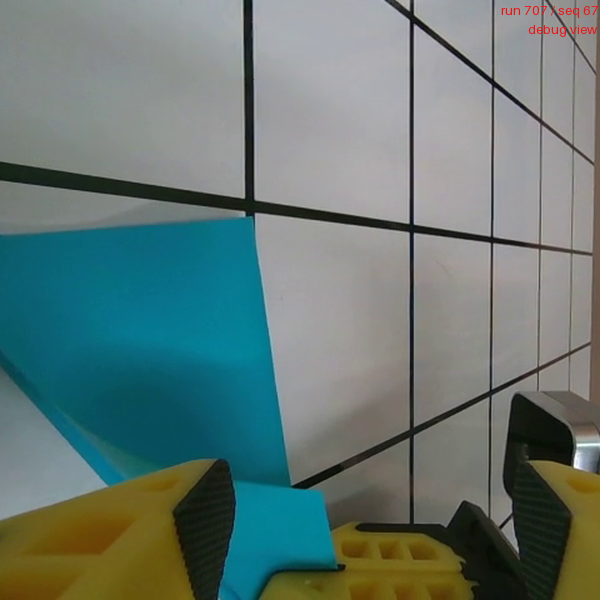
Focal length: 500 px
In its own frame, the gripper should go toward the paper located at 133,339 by 0.063 metres to the left and 0.006 metres up.
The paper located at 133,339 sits 0.129 metres from the camera.
